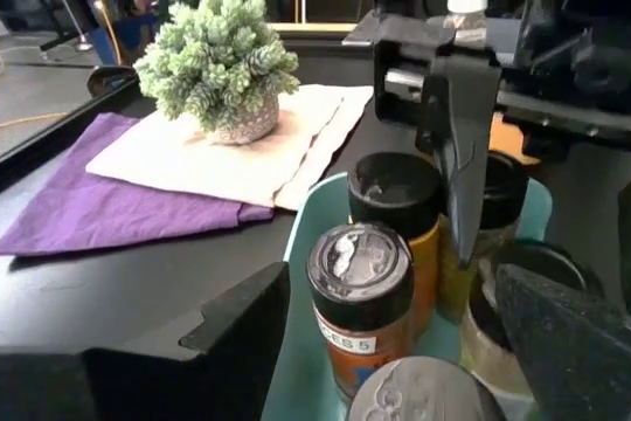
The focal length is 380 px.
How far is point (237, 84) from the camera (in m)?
0.34
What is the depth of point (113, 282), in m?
0.29
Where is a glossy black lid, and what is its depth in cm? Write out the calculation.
Location: (360, 274)
Opposite edges: (355, 223), (364, 329)
Span in the image = √((364 − 355)² + (329 − 223)²) = 106 px
Physical span ≈ 4.5 cm
Depth = focal length × physical span ÷ span in the image = 380 × 4.5 ÷ 106 = 16.1 cm
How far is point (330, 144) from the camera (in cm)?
41.3
